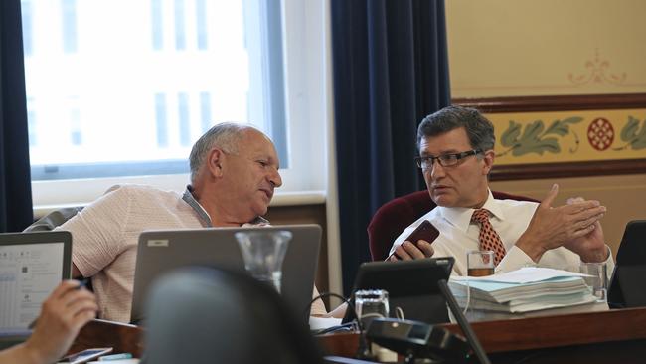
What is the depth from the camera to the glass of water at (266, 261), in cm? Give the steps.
Edge pixels: (278, 230), (278, 293)
Physical size across the line of sight: about 9.0 cm
Size in the image = 293 - 230 = 63 px
Focal length: about 1680 px
Distance from the camera = focal length * physical size / size in the image = 1680 * 9.0 / 63 = 240.0 cm
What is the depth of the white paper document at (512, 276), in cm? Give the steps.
Edge pixels: (450, 281), (591, 276)
Physical size across the line of sight: about 32.1 cm
Size in the image = sqrt((591 - 450)^2 + (281 - 276)^2) = 141 px
Distance from the camera = focal length * physical size / size in the image = 1680 * 32.1 / 141 = 382.5 cm
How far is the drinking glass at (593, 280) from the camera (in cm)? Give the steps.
Edge pixels: (599, 262), (599, 301)
Physical size across the line of sight: about 9.2 cm
Size in the image = 301 - 262 = 39 px
Distance from the camera = focal length * physical size / size in the image = 1680 * 9.2 / 39 = 396.3 cm
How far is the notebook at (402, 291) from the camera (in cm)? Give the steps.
Edge pixels: (342, 318), (450, 318)
Physical size across the line of sight: about 21.2 cm
Size in the image = 450 - 342 = 108 px
Distance from the camera = focal length * physical size / size in the image = 1680 * 21.2 / 108 = 329.8 cm
